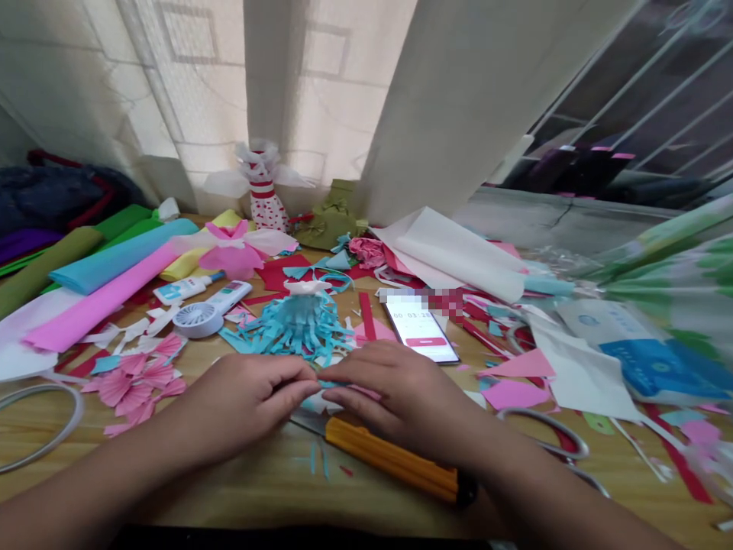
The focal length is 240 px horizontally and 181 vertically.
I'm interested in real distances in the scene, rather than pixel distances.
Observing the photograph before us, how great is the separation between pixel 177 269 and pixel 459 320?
1.568ft

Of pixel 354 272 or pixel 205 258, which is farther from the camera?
pixel 354 272

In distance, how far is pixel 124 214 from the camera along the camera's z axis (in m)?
0.388

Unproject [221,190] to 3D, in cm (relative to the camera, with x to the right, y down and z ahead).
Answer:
(-27.5, -21.7, 41.0)

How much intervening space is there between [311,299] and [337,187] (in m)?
0.336

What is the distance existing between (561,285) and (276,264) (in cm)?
53.7

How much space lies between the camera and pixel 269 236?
0.347 m

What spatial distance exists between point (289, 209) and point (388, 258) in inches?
11.00

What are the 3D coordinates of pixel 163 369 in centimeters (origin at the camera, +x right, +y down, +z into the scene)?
(-23.0, 14.5, 23.2)

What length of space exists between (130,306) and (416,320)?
433 mm

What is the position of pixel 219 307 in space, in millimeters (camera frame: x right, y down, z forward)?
(-199, 60, 293)

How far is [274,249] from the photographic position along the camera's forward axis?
0.383 metres

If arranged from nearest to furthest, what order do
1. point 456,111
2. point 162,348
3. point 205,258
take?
1. point 162,348
2. point 205,258
3. point 456,111

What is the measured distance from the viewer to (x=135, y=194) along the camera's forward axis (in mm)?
428

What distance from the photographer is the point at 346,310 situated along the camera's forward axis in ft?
1.297

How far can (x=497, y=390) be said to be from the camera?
35.7cm

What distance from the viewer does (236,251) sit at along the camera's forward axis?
32.9cm

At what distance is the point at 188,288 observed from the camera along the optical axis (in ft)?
1.045

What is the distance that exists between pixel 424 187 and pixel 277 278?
0.386 metres

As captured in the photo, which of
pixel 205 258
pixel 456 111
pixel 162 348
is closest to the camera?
pixel 162 348

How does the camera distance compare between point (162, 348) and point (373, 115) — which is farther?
point (373, 115)

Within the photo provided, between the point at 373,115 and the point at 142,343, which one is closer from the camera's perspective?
the point at 142,343

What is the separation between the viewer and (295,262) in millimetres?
455
